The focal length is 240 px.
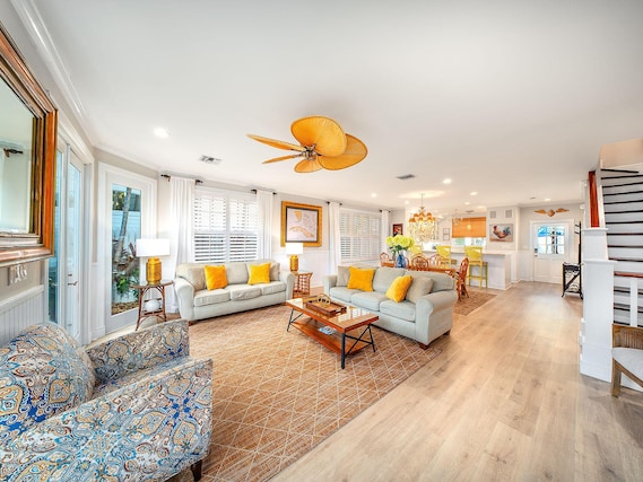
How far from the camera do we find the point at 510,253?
7080mm

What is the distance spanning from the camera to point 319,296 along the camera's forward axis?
3559mm

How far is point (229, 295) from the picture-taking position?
12.8ft

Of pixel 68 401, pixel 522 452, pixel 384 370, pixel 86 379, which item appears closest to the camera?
pixel 68 401

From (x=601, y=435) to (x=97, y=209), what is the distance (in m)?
5.31

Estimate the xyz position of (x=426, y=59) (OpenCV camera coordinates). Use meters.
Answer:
(0.70, -1.21, 1.60)

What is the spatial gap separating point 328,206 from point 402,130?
14.1ft

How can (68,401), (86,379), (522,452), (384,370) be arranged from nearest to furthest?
(68,401) → (86,379) → (522,452) → (384,370)

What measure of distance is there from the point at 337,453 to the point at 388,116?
274 cm

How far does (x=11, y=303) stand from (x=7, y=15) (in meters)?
1.52

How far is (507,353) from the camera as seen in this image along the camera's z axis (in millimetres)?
2821

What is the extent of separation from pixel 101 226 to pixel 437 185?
19.1ft

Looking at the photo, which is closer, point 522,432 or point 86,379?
point 86,379

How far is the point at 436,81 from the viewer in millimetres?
1827

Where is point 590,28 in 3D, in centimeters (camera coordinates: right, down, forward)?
(153, -121, 139)

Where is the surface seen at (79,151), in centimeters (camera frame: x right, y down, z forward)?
(-263, -97, 251)

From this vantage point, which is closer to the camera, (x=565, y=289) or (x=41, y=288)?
(x=41, y=288)

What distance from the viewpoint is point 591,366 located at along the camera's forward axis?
2357mm

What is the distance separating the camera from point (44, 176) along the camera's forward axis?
4.64 ft

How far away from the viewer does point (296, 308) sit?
317cm

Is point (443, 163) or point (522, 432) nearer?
point (522, 432)

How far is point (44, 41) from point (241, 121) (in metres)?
1.34

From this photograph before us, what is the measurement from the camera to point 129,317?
3611mm
